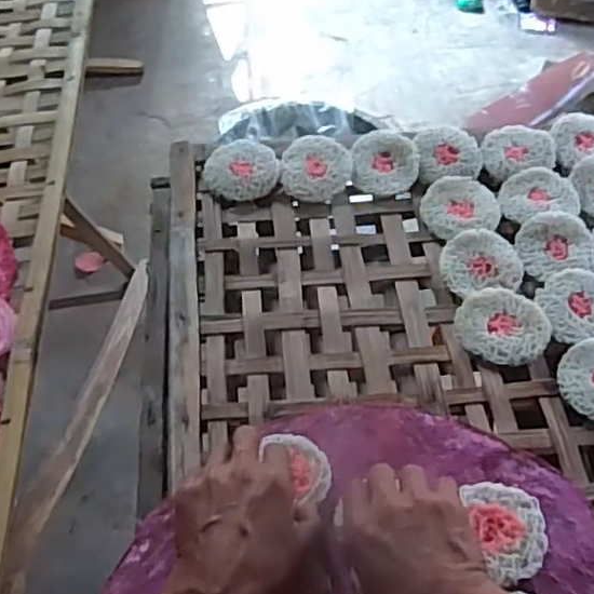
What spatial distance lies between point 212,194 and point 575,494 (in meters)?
0.438

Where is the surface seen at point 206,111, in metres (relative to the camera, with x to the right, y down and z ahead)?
(-0.262, -0.538, 2.033)

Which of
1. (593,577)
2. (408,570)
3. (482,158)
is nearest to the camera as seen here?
(408,570)

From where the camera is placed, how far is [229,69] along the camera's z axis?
2138 mm

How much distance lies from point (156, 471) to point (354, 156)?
37.3 cm

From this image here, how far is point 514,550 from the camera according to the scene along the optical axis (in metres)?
0.525

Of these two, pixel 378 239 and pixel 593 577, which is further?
pixel 378 239

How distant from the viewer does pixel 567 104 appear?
6.028 feet

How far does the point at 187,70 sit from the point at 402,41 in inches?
26.77

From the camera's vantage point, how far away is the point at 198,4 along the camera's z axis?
2.288 meters

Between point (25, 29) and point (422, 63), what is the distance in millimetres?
1506

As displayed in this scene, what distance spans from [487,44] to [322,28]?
1.709 ft

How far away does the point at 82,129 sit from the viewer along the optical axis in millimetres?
1975

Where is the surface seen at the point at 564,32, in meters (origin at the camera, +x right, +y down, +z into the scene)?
(0.813, -0.803, 2.115)

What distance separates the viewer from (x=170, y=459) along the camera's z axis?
582 millimetres

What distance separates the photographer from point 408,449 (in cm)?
57.6

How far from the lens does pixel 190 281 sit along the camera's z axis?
673 mm

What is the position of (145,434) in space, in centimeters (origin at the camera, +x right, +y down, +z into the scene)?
(-13.3, 12.0, 61.7)

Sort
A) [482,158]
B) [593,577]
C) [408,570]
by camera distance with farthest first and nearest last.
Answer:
[482,158] → [593,577] → [408,570]

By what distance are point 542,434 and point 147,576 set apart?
0.333 m

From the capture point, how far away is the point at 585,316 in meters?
0.628

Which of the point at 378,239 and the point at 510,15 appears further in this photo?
the point at 510,15

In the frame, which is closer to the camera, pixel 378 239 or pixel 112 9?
pixel 378 239
